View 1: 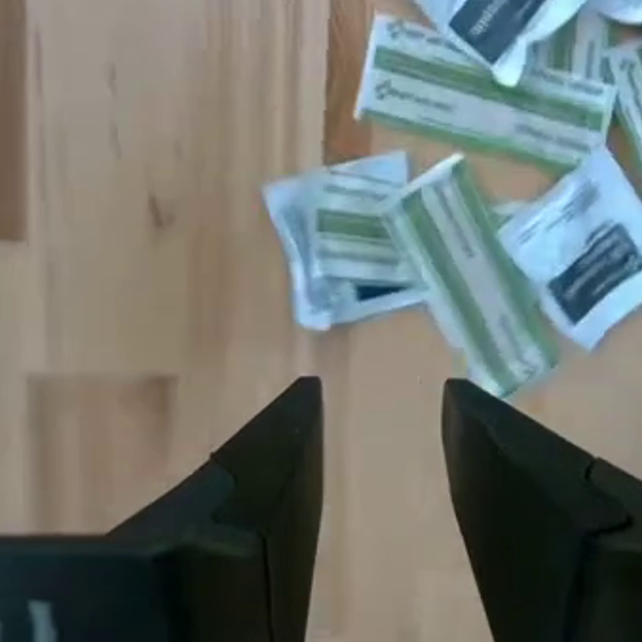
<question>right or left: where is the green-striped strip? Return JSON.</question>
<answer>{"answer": "right"}</answer>
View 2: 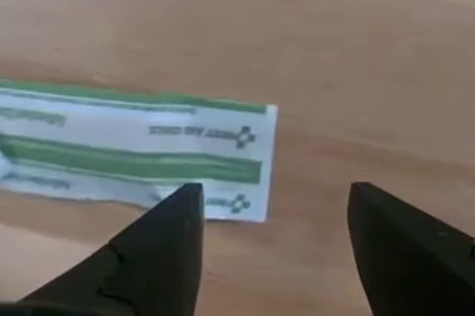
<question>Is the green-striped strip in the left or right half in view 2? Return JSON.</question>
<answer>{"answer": "left"}</answer>
